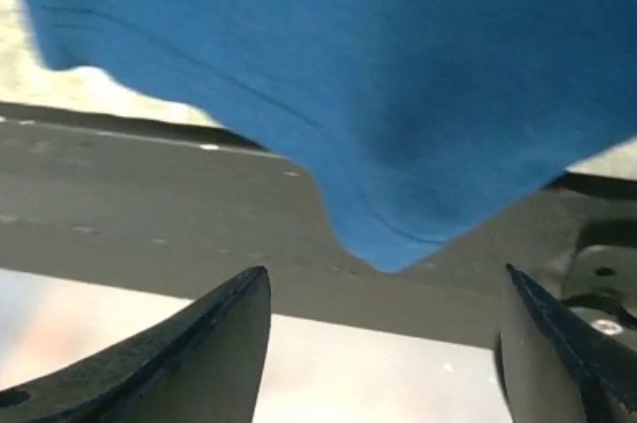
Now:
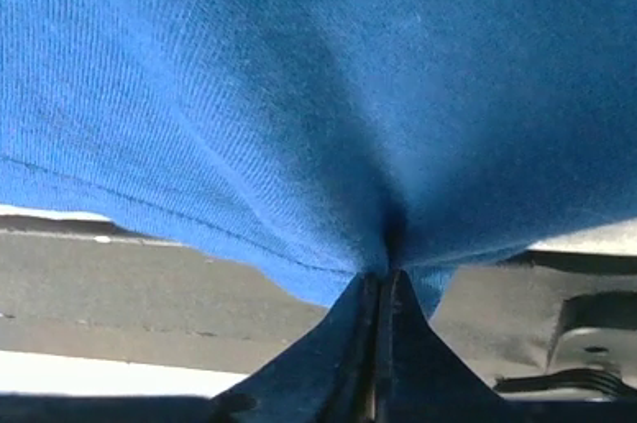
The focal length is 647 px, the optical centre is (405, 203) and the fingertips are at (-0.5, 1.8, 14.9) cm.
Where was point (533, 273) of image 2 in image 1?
[559, 195]
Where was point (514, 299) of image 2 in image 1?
[542, 221]
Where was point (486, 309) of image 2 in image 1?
[517, 233]
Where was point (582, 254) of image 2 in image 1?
[600, 177]
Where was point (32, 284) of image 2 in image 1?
[127, 196]
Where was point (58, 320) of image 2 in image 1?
[135, 238]
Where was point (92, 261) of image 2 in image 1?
[191, 171]
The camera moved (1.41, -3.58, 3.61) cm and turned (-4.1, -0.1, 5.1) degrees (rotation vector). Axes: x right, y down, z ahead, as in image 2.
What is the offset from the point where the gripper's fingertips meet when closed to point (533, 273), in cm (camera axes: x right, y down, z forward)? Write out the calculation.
Match in image 1: (559, 195)
Lens distortion: small
With the camera's turn undone = (559, 195) rotated by (4.1, 0.1, -5.1) degrees = (557, 135)
Disparity in y = 135 - 273 = -138 px
Pixels from centre = 135 - 203 = -68 px
Depth = (focal length · move down - pixels from centre · move ahead) / disparity = (647 · (-3.58) - (-68) · 3.61) / (-138) = (-2316.26 - (-245.48)) / (-138) = -2070.78 / (-138) = 15.0 cm
Right of the camera = (x - centre x) · depth / focal length = (533 - 405) · 15.0 / 647 = 3.0 cm
Down from the camera = (y - centre y) · depth / focal length = (273 - 203) · 15.0 / 647 = 1.6 cm
From the fingertips = (right, down, depth) - fingertips = (3.0, 1.6, 15.0) - (-0.5, 1.8, 14.9) = (3.5, -0.2, 0.1) cm
If I closed now, would that point be between the fingertips? maybe
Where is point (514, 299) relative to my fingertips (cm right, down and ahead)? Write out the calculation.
Match in image 1: (542, 221)
Lens distortion: small
With the camera's turn undone = (542, 221) rotated by (4.1, 0.1, -5.1) degrees = (542, 162)
Disparity in y = 162 - 299 = -137 px
Pixels from centre = 162 - 203 = -41 px
Depth = (focal length · move down - pixels from centre · move ahead) / disparity = (647 · (-3.58) - (-41) · 3.61) / (-137) = (-2316.26 - (-148.01)) / (-137) = -2168.25 / (-137) = 15.8 cm
Right of the camera = (x - centre x) · depth / focal length = (514 - 405) · 15.8 / 647 = 2.7 cm
Down from the camera = (y - centre y) · depth / focal length = (299 - 203) · 15.8 / 647 = 2.3 cm
From the fingertips = (right, down, depth) - fingertips = (2.7, 2.3, 15.8) - (-0.5, 1.8, 14.9) = (3.2, 0.5, 0.9) cm
If I closed now, would that point be between the fingertips? maybe
